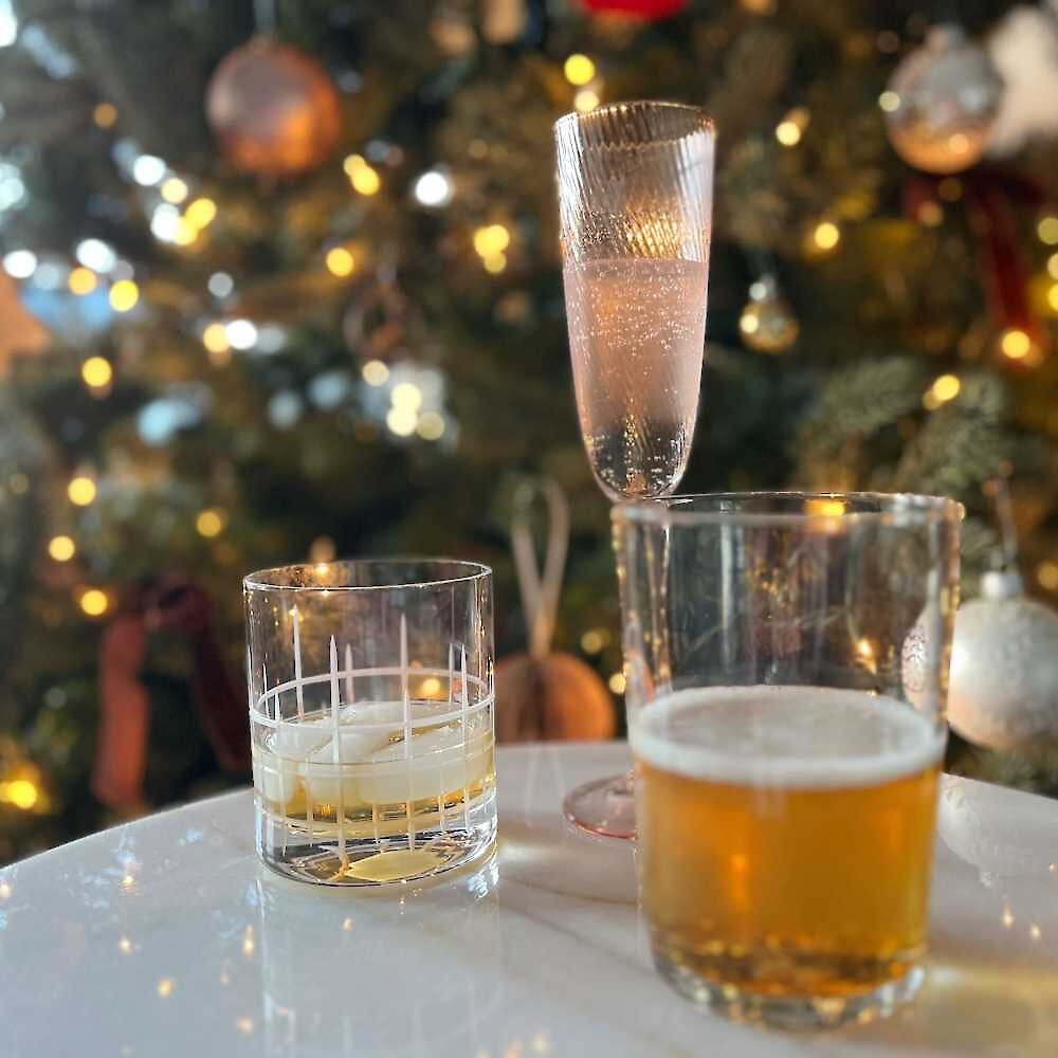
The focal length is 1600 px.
<question>What's the distance to the orange paper ornament at (541, 671) from the camera position (inches)? Digits only.</question>
<answer>30.9</answer>
<question>Distance, the silver glitter ornament at (943, 103) to the red velvet ribbon at (134, 698) (inches)? Digits only.</question>
<answer>19.9</answer>
<question>Need to know how long the hanging ornament loop at (528, 565) is before moving on. Measure in inches. Digits only.</question>
<answer>3.8</answer>
<question>For a two-finger grasp, how wide is the red velvet ribbon at (134, 698) (inches)? Digits only.</question>
<answer>3.0</answer>
<question>The hanging ornament loop at (528, 565): how wide (inches)? Digits only.</question>
<answer>1.0</answer>
<question>From this photo, how wide is the white striped rocks glass at (370, 717) (inches)? Digits only.</question>
<answer>3.1</answer>
<question>Is the red velvet ribbon at (134, 698) nearer to the camera than the white striped rocks glass at (370, 717), or the other way round?</question>
<answer>white striped rocks glass</answer>
<question>please estimate depth for the silver glitter ornament at (943, 103)
Measure in inches. Digits only.</question>
<answer>30.0</answer>
